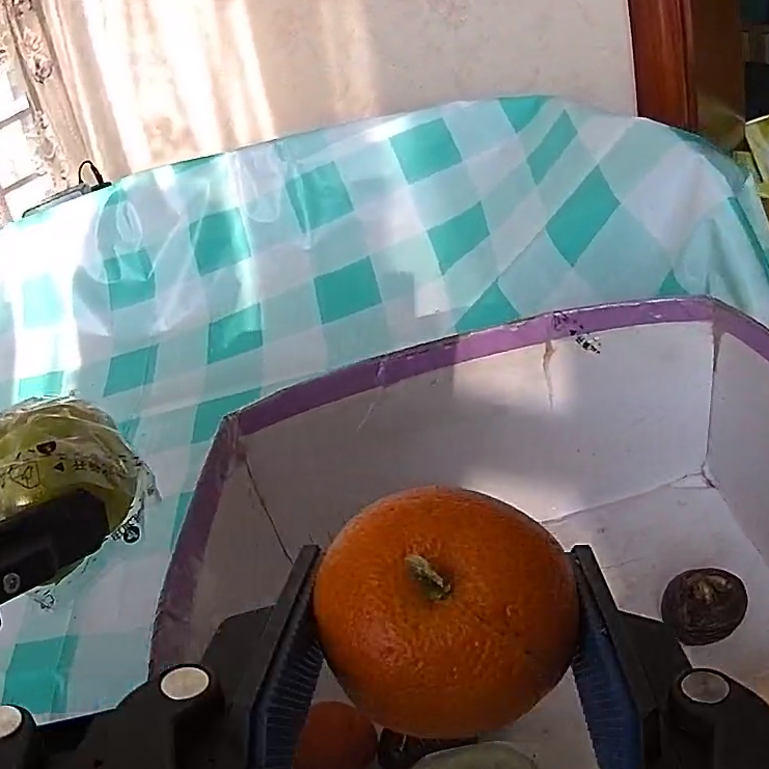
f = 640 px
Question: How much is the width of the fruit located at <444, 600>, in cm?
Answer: Approx. 4.1 centimetres.

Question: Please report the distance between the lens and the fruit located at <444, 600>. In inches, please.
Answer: Approx. 3.5 inches.

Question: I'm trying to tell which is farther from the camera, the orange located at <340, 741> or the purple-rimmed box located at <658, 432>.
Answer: The purple-rimmed box.

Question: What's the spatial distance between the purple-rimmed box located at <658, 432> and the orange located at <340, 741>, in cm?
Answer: Approx. 21.8 centimetres.

